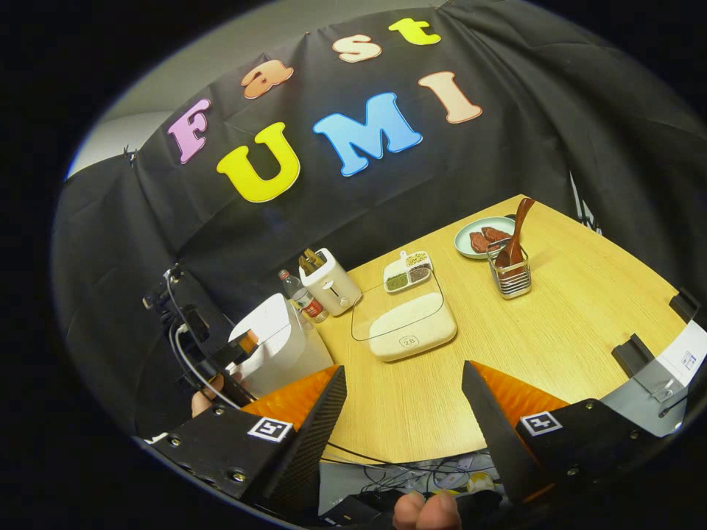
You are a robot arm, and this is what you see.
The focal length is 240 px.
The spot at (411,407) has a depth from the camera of 354 mm.
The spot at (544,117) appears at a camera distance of 517 mm.
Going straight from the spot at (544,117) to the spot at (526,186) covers 383 mm.
